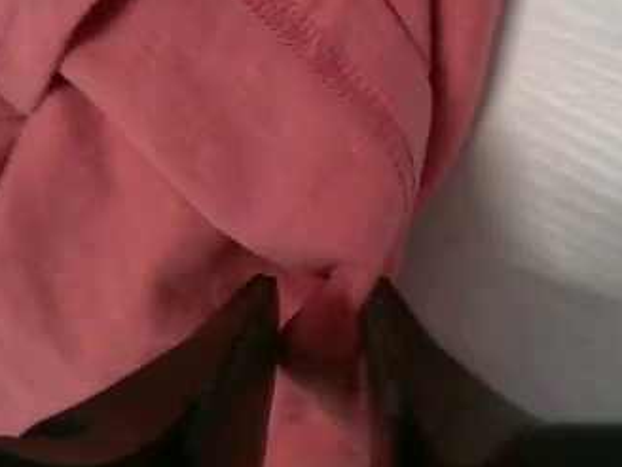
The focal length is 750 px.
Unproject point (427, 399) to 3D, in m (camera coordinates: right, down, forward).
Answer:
(0.013, 0.019, 0.085)

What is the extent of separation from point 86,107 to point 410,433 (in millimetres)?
108

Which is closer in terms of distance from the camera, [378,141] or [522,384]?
[378,141]

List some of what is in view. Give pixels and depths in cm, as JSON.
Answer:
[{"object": "pink t-shirt", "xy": [128, 27], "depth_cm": 14.2}]

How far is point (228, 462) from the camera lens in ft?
0.261

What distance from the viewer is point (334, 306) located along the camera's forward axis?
0.460ft

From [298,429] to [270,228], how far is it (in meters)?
0.048

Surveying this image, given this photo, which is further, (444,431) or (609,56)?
(609,56)

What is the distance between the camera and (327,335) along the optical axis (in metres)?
0.143

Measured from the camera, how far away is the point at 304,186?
0.137 metres

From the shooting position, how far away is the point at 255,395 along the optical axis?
10.0cm

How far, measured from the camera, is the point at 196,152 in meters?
0.140

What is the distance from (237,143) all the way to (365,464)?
0.073 m

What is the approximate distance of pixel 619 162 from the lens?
0.464 feet

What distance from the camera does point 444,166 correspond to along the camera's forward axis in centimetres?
15.9

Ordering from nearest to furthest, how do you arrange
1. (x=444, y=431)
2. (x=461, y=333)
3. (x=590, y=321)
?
1. (x=444, y=431)
2. (x=590, y=321)
3. (x=461, y=333)

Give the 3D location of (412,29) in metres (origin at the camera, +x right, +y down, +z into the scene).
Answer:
(0.019, -0.038, 0.137)

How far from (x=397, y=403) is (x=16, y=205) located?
0.342 feet
